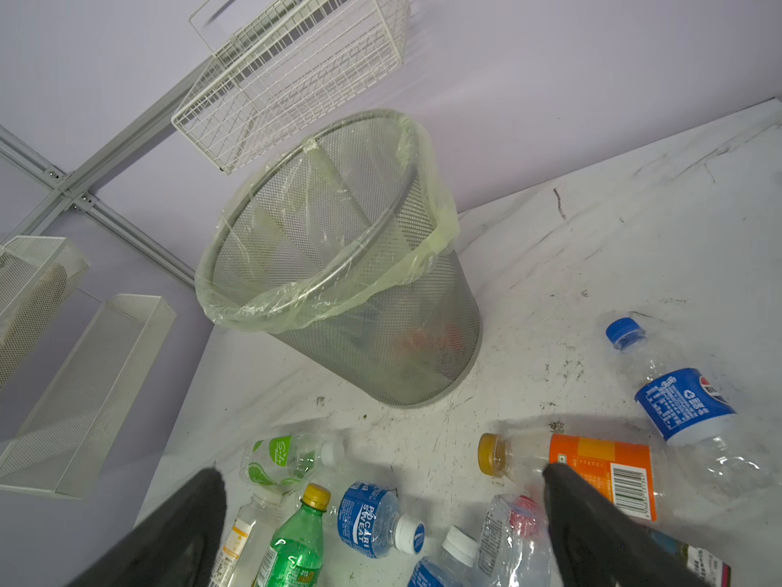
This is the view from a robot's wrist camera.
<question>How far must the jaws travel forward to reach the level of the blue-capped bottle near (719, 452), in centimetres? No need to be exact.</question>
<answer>Roughly 11cm.</answer>
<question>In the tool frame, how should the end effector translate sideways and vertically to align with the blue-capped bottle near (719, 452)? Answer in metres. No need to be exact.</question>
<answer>Right by 0.27m and down by 0.13m.</answer>
